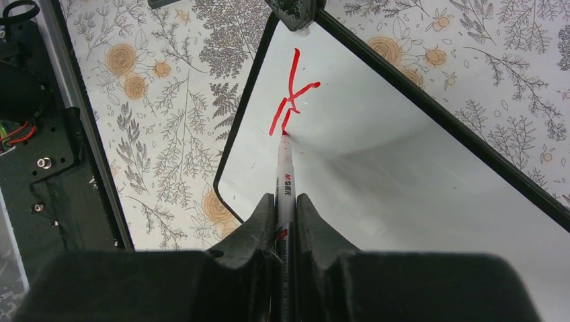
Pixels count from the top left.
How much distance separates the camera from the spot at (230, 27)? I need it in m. Roughly 0.332 meters from the viewpoint.
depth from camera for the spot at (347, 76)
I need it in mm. Depth: 141 millimeters.
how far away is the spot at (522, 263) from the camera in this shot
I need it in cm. 14.3 centimeters from the camera.
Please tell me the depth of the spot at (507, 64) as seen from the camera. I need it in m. 0.290 meters, roughly.
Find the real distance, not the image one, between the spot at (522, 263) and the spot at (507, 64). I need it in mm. 236 millimeters
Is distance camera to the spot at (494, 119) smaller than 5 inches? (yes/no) No.
